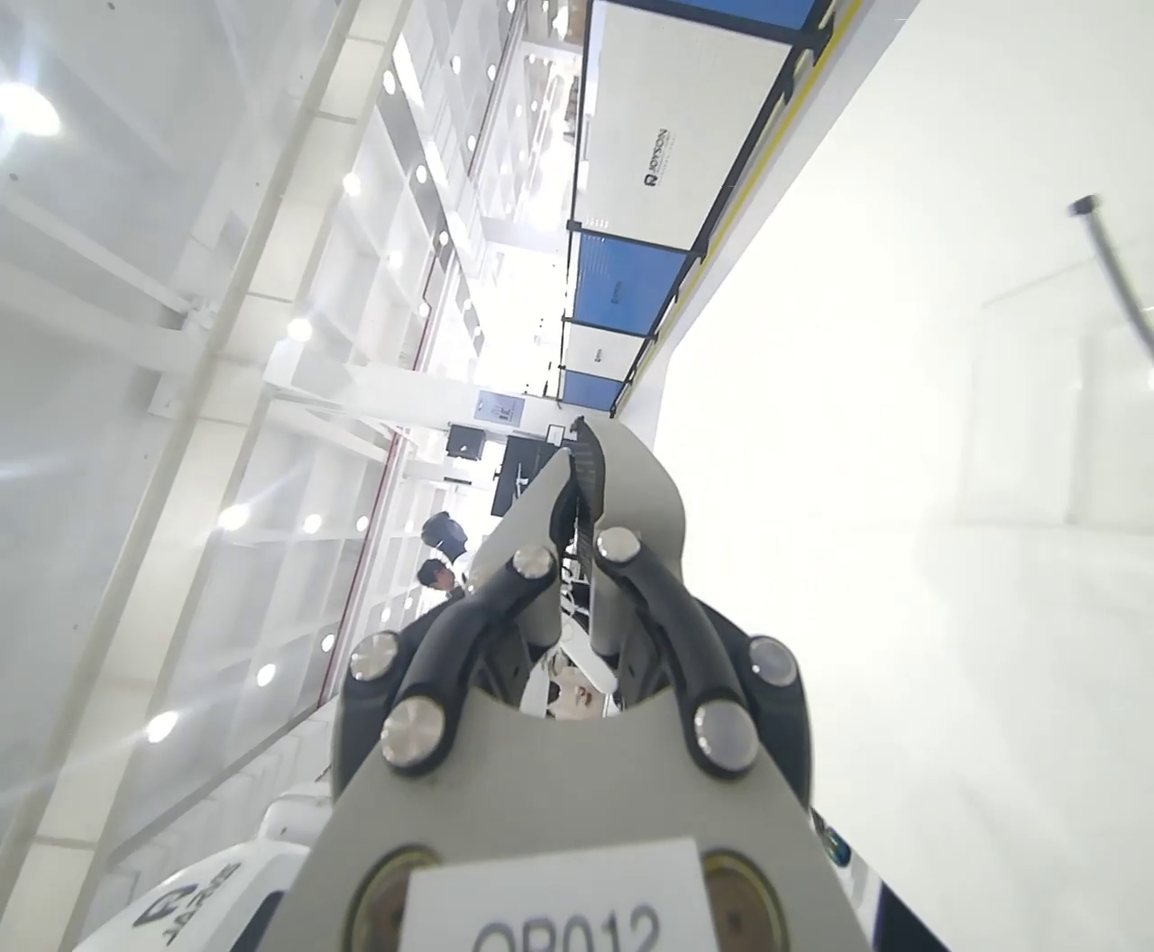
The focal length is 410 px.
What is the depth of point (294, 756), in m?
4.170
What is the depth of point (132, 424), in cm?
272.7
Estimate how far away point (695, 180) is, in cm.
208.1
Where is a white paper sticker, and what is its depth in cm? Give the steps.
Location: (638, 897)
Edge pixels: (407, 895), (705, 895)
Span in pixels = 705 - 407 = 298 px
Real span ≈ 3.3 cm
Depth = focal length × real span / span in pixels = 410 × 3.3 / 298 = 4.5 cm
